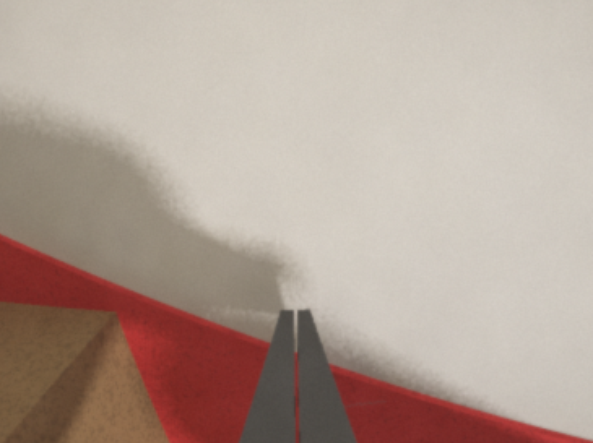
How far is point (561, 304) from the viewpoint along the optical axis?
102mm

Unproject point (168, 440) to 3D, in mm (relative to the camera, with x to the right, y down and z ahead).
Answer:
(-42, 72, 153)

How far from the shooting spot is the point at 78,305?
0.450ft

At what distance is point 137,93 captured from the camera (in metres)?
0.106

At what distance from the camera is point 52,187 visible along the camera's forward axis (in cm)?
12.4

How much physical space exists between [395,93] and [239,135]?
0.109 feet

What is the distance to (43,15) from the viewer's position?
4.04 inches

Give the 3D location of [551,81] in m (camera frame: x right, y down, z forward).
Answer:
(0.047, -0.026, 0.084)

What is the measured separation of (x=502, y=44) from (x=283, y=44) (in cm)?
4.1

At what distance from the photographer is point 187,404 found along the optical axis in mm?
143

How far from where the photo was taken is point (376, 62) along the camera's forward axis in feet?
0.298

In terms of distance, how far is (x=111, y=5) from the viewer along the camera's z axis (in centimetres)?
9.8

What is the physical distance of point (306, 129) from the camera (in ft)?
0.329

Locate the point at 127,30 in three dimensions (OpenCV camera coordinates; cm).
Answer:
(-3.6, -4.1, 10.0)
